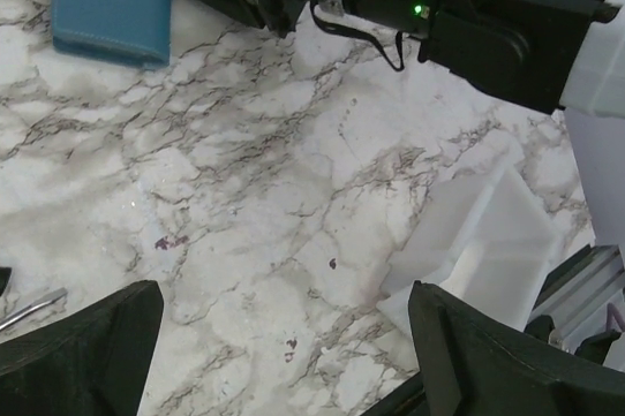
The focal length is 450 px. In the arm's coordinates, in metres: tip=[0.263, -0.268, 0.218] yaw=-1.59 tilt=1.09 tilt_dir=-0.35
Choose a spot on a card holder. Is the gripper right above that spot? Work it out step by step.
Card holder: at (110, 8)
Going straight down, the gripper lands at: (143, 292)
Offset right in the picture ≈ -0.037 m
Offset up in the picture ≈ 0.187 m
Picture right, in the arm's axes = (cos(yaw), sin(yaw)) = (cos(-1.59), sin(-1.59)) = (-0.019, -1.000)
Picture up, in the arm's axes = (-sin(yaw), cos(yaw)) = (1.000, -0.019)
Move = offset right * picture right + offset up * picture up = -0.037 * (-0.019, -1.000) + 0.187 * (1.000, -0.019) = (0.188, 0.033) m
New position = tip + move = (0.263, -0.268) + (0.188, 0.033) = (0.451, -0.235) m
Length of the move = sqrt(0.188^2 + 0.033^2) = 0.191 m
Lined up (within 0.02 m)? 0.191 >= 0.02, so no
